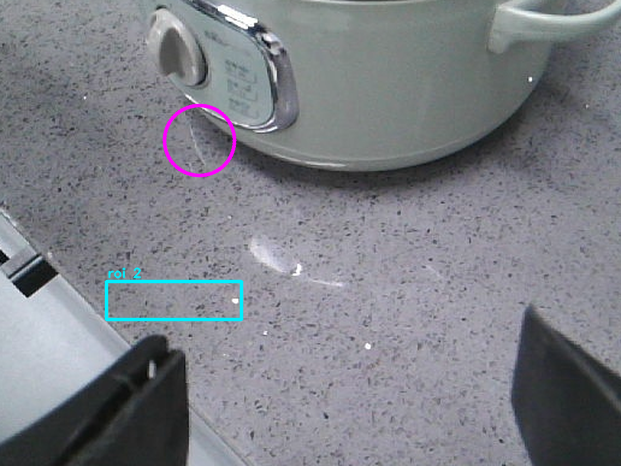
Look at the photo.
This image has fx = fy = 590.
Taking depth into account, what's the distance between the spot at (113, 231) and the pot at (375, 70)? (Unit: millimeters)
175
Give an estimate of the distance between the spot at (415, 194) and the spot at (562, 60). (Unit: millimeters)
158
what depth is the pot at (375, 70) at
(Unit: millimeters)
264
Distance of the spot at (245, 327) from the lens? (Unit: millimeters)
308
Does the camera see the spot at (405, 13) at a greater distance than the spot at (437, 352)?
No.
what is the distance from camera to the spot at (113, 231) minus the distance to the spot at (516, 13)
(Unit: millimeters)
91
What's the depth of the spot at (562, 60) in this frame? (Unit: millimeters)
403
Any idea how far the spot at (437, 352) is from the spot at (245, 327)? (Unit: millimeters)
98
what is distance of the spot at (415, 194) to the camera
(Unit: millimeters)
348
